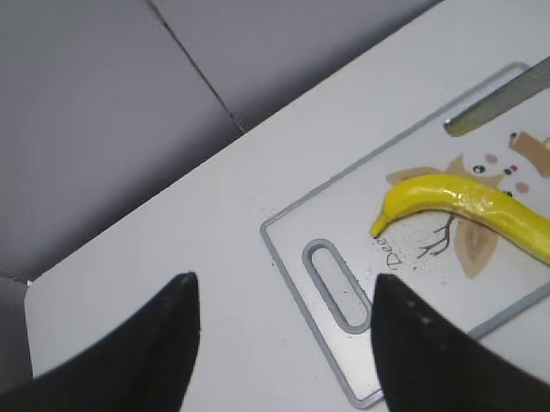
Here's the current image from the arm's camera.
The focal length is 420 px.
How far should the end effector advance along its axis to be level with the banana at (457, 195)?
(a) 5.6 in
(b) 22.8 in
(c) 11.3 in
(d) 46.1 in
(c)
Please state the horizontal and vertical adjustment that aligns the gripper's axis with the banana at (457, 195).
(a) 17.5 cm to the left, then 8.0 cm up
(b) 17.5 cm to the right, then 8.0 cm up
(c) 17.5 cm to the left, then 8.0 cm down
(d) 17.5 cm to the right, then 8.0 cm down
(d)
